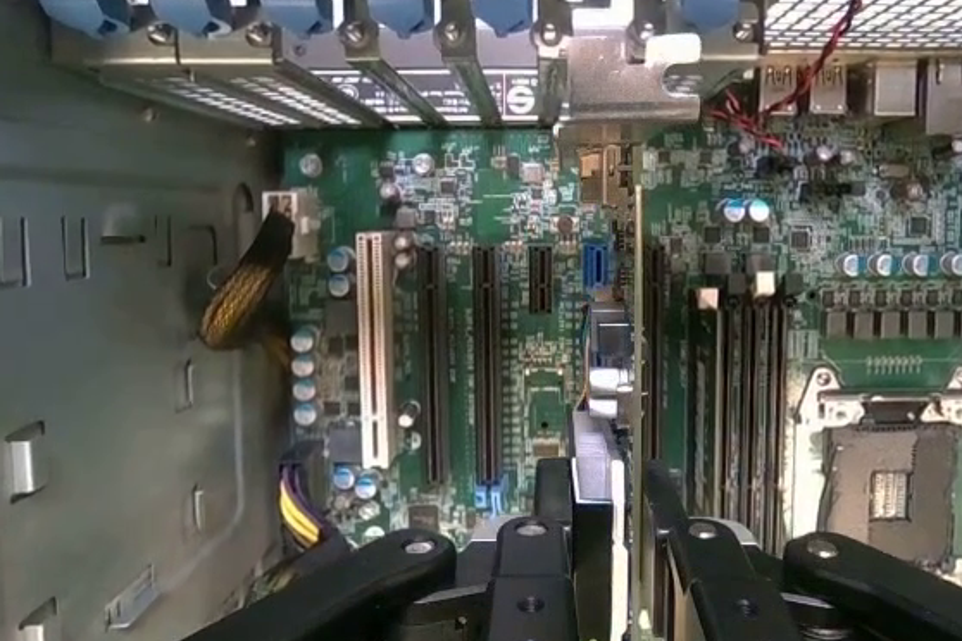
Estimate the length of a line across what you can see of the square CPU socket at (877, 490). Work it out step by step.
Actual size ≈ 5.0 cm
Edge pixels: (825, 488), (951, 494)
Apparent size = sqrt((951 - 825)^2 + (494 - 488)^2) = 126 px
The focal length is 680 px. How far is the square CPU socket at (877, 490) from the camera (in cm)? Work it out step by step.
Distance = focal length * actual size / apparent size = 680 * 5.0 / 126 = 27.0 cm
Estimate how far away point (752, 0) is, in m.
0.14
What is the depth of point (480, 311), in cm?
24.8
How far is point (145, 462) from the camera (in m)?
0.18
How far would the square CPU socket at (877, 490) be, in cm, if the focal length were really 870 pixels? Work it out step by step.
Distance = focal length * actual size / apparent size = 870 * 5.0 / 126 = 34.5 cm
